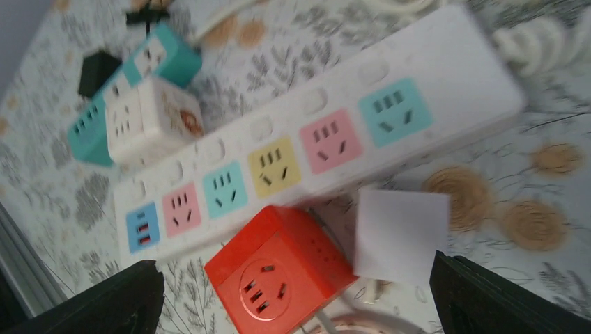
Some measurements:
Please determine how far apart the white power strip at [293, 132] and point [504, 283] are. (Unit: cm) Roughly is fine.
around 15 centimetres
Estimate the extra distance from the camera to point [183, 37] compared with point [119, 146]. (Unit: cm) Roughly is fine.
around 8 centimetres
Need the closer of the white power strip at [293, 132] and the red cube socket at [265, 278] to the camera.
the red cube socket
